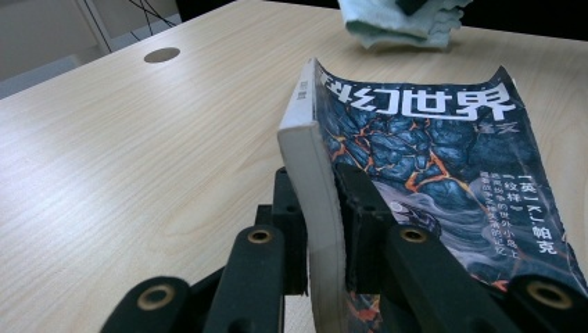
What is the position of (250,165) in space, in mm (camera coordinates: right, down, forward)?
(-35, -1, 238)

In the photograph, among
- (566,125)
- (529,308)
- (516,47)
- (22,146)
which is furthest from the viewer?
(516,47)

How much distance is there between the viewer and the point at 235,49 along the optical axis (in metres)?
0.404

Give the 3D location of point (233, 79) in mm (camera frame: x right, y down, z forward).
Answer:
(-69, -99, 342)

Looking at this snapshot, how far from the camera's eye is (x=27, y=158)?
0.268 meters

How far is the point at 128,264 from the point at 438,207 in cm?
19.6

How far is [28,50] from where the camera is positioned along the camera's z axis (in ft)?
3.651

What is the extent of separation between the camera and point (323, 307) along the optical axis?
0.077 meters

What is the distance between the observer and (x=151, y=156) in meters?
0.257

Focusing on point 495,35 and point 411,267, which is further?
point 495,35

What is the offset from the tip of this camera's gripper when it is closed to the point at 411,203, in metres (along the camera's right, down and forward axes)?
(0.065, 0.016, 0.079)

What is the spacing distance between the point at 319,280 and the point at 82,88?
0.409 meters

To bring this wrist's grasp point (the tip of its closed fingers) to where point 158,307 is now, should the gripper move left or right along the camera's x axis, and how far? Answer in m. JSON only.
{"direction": "left", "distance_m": 0.034}

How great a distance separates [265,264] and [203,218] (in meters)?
0.155

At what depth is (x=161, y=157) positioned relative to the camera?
25.4cm

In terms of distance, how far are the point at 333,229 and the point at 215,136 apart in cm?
21.6

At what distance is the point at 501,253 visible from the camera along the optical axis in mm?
163

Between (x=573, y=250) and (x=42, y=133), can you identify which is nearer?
(x=573, y=250)

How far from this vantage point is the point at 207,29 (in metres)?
0.469

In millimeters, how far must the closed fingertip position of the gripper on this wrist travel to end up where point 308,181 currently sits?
44

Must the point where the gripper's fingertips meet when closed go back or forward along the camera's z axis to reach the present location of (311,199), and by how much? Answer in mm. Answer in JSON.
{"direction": "back", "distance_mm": 43}

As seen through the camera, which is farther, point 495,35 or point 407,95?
point 495,35

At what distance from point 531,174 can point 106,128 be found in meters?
0.358

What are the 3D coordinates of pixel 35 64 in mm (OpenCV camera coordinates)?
(-991, -392, 1143)

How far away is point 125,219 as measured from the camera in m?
0.208

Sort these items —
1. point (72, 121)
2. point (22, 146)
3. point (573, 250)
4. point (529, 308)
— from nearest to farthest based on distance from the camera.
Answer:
1. point (529, 308)
2. point (573, 250)
3. point (22, 146)
4. point (72, 121)

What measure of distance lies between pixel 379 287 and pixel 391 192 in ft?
0.429
